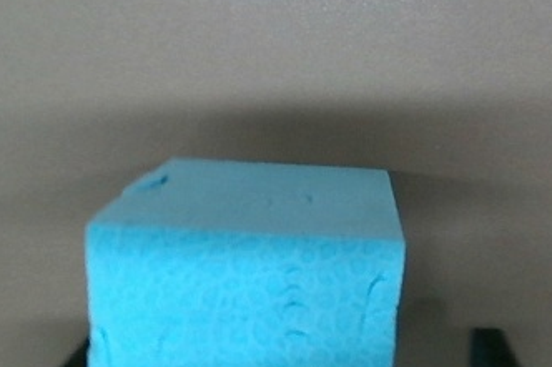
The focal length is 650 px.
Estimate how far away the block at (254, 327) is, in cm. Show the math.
Actual size ≈ 5.6 cm
Opposite edges: (92, 327), (394, 327)
Size in pixels = 394 - 92 = 302 px
Distance from the camera = focal length * actual size / size in pixels = 650 * 5.6 / 302 = 12.1 cm
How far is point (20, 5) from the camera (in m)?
0.169
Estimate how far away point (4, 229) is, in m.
0.177
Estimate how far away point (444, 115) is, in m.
0.174
